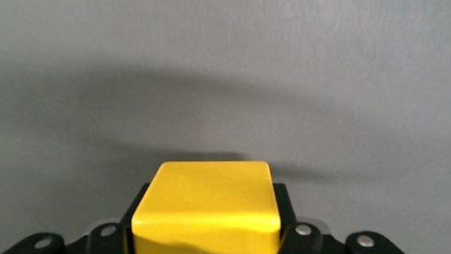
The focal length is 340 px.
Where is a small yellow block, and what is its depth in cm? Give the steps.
Pixel: (206, 222)
Opposite edges: (132, 227), (280, 227)
Apparent span = 280 − 132 = 148 px
Actual span ≈ 5.0 cm
Distance from the camera = focal length × actual span / apparent span = 340 × 5.0 / 148 = 11.5 cm
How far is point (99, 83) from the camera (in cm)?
17.3
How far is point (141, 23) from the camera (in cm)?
17.0
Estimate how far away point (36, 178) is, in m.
0.180
